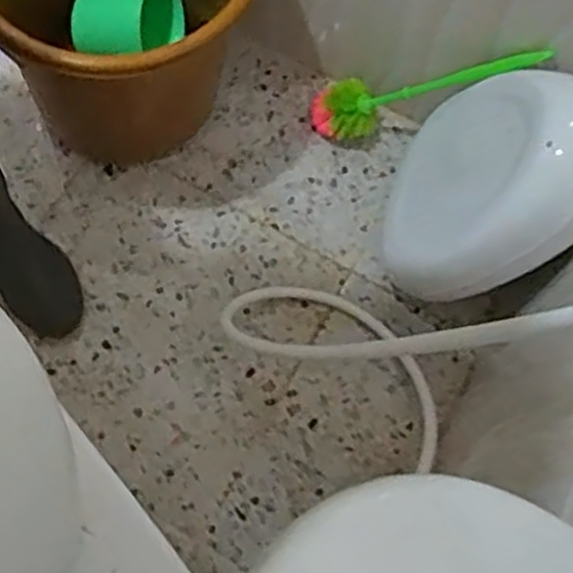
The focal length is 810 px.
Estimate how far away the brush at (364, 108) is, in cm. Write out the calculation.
Edge pixels: (314, 96), (554, 57)
Physical size parallel to the image plane ≈ 31.7 cm
Size in pixels = sqrt((554 - 314)^2 + (96 - 57)^2) = 243 px
Depth = focal length * physical size / size in pixels = 810 * 31.7 / 243 = 105.7 cm
